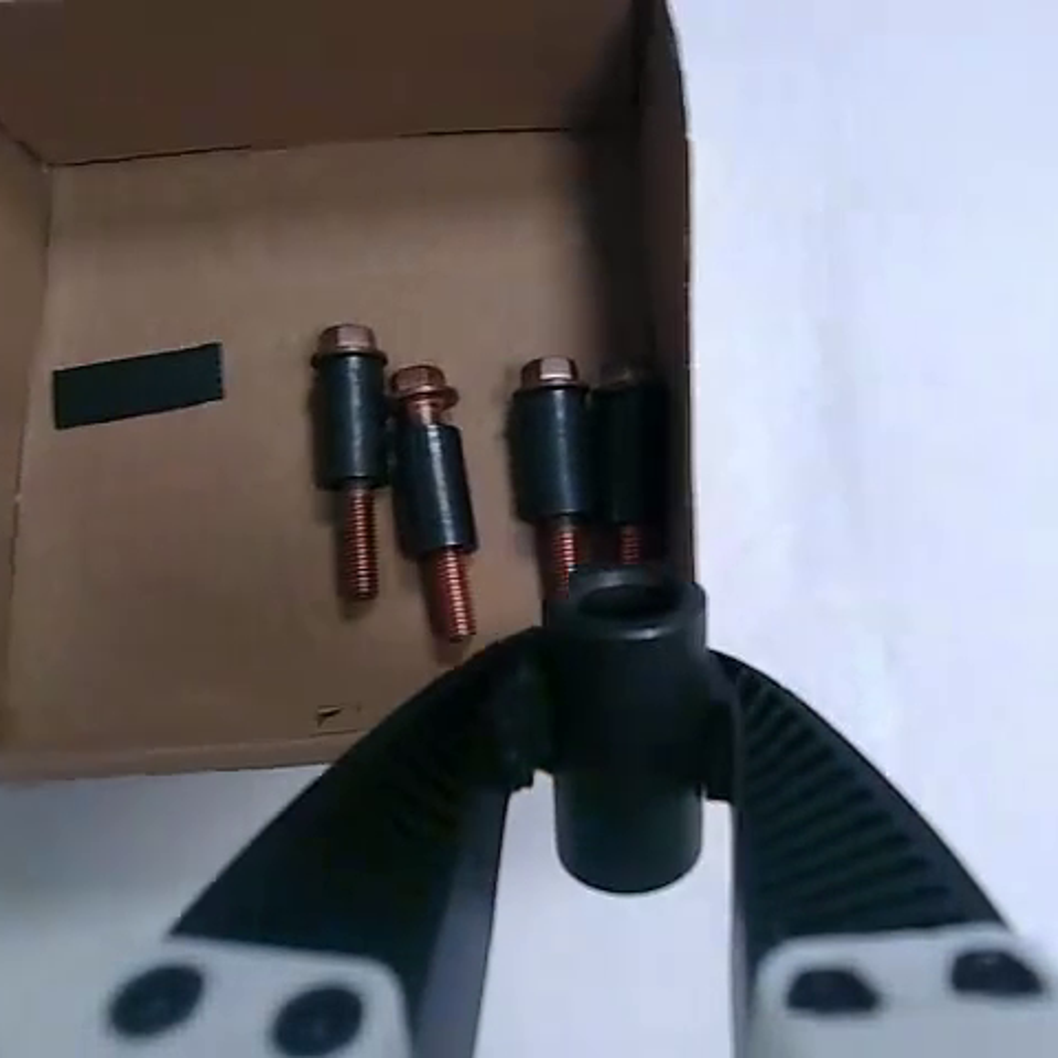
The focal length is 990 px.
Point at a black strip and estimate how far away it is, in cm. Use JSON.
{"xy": [139, 386], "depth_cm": 27.7}
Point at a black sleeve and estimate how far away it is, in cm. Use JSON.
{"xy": [629, 772], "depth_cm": 12.6}
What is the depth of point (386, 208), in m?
0.28
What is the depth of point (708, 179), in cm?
28.5
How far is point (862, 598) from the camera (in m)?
0.26
